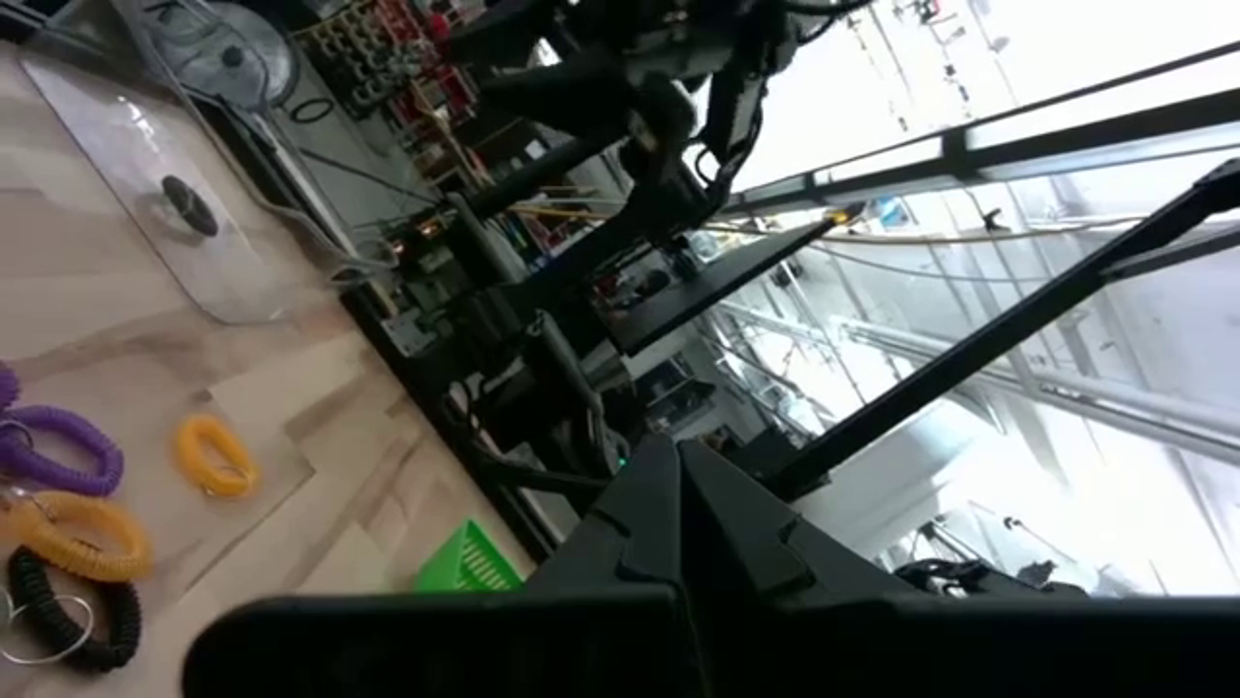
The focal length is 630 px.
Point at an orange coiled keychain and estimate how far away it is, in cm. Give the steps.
Pixel: (204, 429)
Endpoints: (182, 424), (244, 493)
Size in the image = sqrt((244 - 182)**2 + (493 - 424)**2) = 93 px
Real size ~ 4.8 cm
Distance = focal length * real size / size in the image = 630 * 4.8 / 93 = 32.5 cm
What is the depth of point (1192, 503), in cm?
283.0
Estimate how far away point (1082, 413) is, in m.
3.150
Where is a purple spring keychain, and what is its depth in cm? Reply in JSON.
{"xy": [41, 417], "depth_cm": 25.3}
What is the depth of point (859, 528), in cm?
347.1
